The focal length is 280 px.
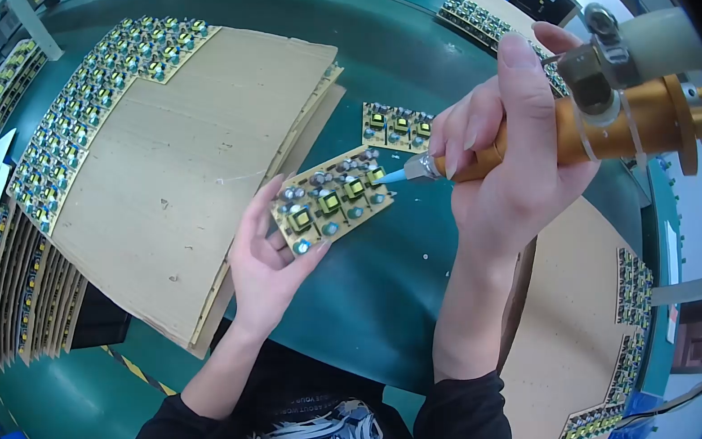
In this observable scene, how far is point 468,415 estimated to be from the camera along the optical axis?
19.9 centimetres

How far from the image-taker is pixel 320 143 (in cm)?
35.8

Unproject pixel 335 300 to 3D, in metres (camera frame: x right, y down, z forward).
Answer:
(-0.017, 0.092, 0.308)

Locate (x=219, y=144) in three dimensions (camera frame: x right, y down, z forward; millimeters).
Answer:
(-148, -89, 285)

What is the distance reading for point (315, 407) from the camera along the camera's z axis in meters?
0.36

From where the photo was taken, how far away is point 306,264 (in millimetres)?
239

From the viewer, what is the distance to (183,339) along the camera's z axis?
227mm

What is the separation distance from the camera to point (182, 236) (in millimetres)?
254

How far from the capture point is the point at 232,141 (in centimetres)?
28.8

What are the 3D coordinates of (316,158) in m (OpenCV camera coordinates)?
(-0.044, -0.079, 0.351)

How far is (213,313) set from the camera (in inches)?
11.04

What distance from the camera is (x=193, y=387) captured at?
0.24 m
